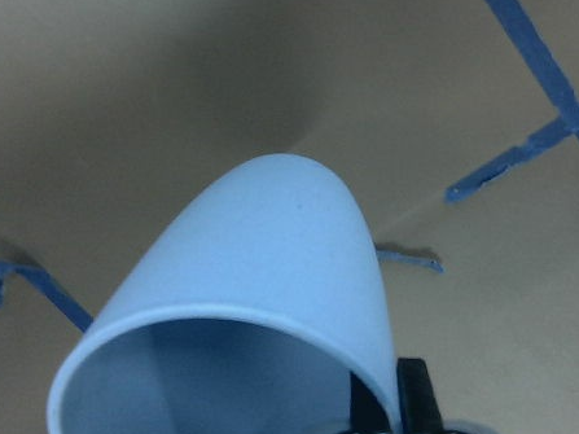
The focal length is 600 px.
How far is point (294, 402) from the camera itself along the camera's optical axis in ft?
0.602

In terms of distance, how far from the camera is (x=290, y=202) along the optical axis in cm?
16.2

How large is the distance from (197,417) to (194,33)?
0.147 m

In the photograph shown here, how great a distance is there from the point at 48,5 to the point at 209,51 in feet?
0.216

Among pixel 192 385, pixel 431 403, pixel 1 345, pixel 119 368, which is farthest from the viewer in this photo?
pixel 1 345

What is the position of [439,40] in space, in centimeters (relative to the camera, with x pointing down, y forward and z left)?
(-7.0, 23.1, -5.9)

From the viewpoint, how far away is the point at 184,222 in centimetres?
15.9

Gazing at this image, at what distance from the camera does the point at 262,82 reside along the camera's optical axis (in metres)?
0.246

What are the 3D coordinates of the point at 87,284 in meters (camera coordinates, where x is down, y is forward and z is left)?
(0.031, 0.294, 0.095)

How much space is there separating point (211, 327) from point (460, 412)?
0.546 ft

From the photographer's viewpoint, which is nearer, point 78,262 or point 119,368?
point 119,368

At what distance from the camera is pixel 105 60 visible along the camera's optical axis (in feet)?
0.821

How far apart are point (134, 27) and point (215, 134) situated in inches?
2.09

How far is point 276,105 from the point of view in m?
0.249

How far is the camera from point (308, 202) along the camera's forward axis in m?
0.166

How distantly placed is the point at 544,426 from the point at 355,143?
0.578 feet

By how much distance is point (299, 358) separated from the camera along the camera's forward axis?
0.192 metres

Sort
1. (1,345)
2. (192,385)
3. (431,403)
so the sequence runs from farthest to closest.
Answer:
(1,345) → (192,385) → (431,403)

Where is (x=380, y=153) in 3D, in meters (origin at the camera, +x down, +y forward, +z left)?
(-0.027, 0.252, -0.038)

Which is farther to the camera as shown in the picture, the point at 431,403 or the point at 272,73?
the point at 272,73

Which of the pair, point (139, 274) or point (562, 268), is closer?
point (139, 274)

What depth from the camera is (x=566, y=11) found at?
221 millimetres

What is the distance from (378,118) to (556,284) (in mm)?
113
